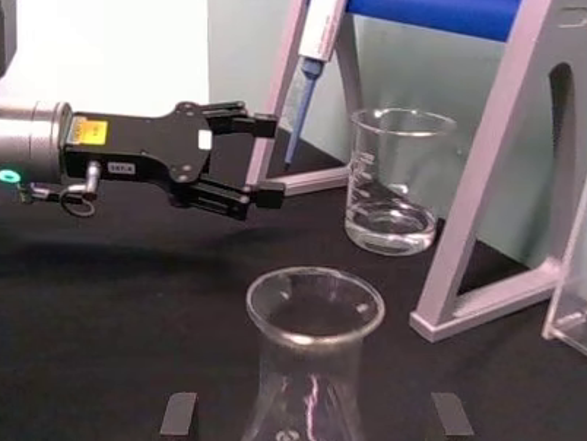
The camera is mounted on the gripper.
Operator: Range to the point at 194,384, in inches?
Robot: 14.1
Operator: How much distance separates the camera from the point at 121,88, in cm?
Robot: 103.2
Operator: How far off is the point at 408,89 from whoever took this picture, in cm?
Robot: 62.1
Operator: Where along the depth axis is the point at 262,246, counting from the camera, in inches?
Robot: 20.9
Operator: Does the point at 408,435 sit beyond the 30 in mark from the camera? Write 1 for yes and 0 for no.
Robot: 0
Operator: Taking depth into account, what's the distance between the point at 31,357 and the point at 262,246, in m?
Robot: 0.223
